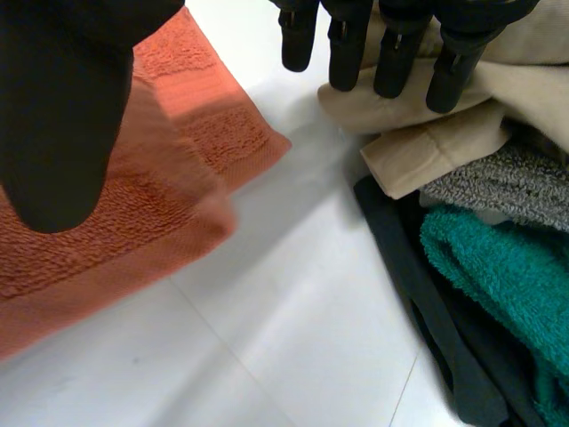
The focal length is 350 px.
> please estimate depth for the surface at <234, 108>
I'd estimate 8.2 inches.
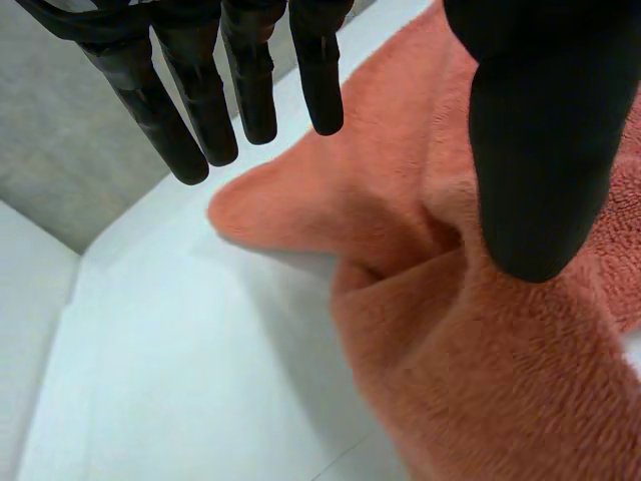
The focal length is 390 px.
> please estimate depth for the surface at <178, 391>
I'd estimate 9.8 inches.
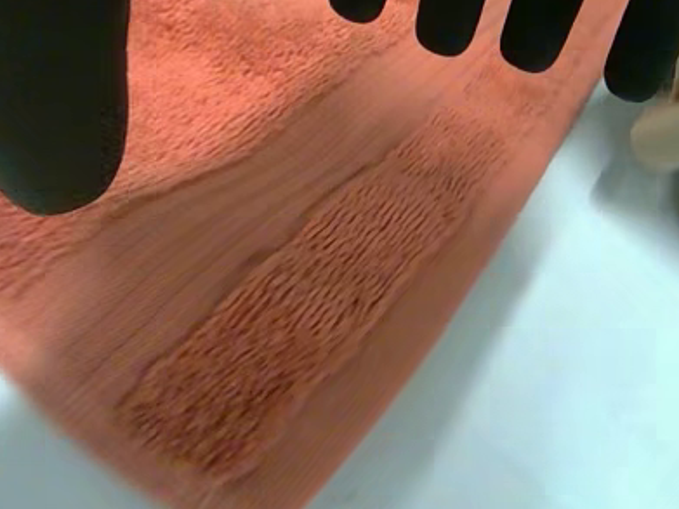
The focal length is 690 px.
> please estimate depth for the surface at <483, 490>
I'd estimate 6.4 inches.
